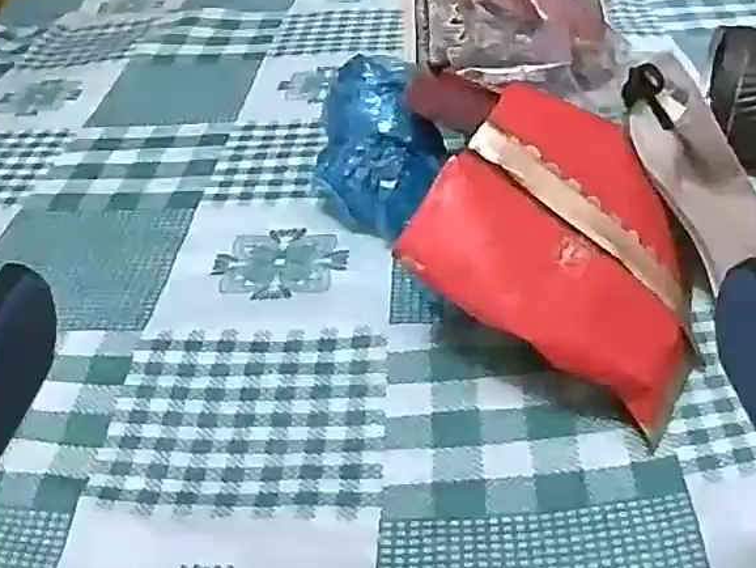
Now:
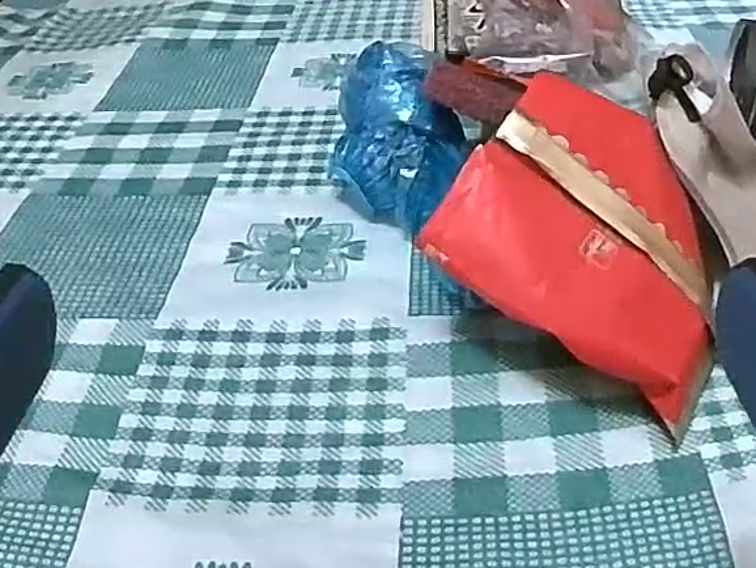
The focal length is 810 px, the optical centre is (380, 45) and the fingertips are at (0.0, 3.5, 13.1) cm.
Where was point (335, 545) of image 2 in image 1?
[316, 547]
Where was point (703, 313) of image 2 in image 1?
[678, 318]
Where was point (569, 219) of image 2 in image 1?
[541, 228]
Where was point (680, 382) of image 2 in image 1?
[655, 386]
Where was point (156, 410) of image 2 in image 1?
[143, 418]
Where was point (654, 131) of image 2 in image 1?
[628, 139]
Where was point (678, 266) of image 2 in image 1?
[651, 271]
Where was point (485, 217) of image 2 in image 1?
[458, 227]
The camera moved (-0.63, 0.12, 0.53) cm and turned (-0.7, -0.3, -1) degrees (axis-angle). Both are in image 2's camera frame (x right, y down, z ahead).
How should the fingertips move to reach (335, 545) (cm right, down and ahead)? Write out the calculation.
In image 1: (316, 547)
Lens distortion: too large to triangulate
Depth by eye ≈ 16.5 cm
Right of the camera ≈ -1.1 cm
Down from the camera ≈ 11.8 cm
Offset = (right, down, depth) − fingertips = (-1.1, 11.8, 16.5) − (0.0, 3.5, 13.1) = (-1.1, 8.3, 3.4) cm
Would the fingertips close on that exact spot? no
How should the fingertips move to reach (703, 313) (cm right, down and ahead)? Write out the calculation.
In image 1: (678, 318)
Lens distortion: too large to triangulate
Depth by eye ≈ 20.5 cm
Right of the camera ≈ 9.0 cm
Down from the camera ≈ 7.5 cm
Offset = (right, down, depth) − fingertips = (9.0, 7.5, 20.5) − (0.0, 3.5, 13.1) = (9.0, 4.0, 7.4) cm
Would the fingertips close on that exact spot? no
